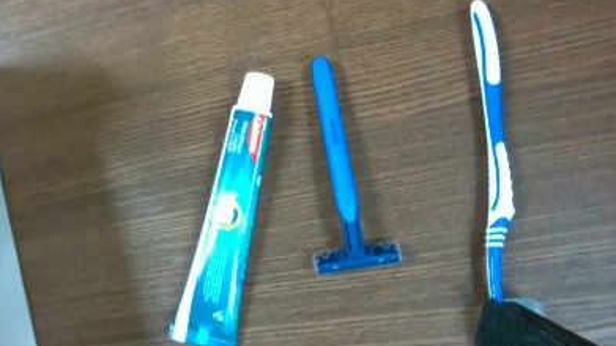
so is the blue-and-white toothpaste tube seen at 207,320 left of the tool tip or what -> Yes
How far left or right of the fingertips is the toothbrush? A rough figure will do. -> Right: 12 cm
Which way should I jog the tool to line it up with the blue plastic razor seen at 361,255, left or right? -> Right
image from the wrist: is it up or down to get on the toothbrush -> Up
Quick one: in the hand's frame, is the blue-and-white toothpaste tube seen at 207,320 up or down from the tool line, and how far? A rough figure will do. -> Down: 12 cm
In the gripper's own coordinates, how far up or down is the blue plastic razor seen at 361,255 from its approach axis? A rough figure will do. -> Down: 8 cm
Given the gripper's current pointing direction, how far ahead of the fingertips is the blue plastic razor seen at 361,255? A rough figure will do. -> About 13 cm
